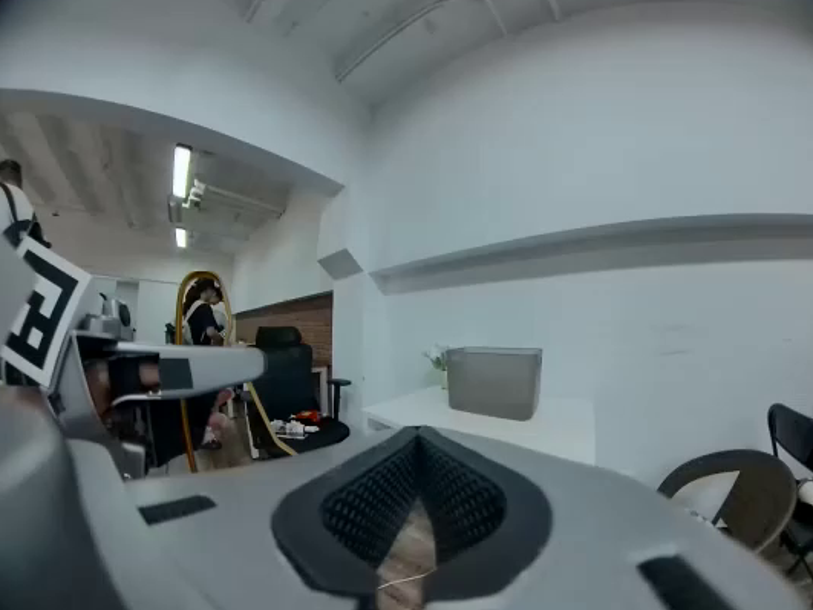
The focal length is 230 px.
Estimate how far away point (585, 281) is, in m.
0.904
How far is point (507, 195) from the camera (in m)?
0.985
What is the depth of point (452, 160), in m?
1.184
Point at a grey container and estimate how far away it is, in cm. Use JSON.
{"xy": [492, 382], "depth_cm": 78.2}
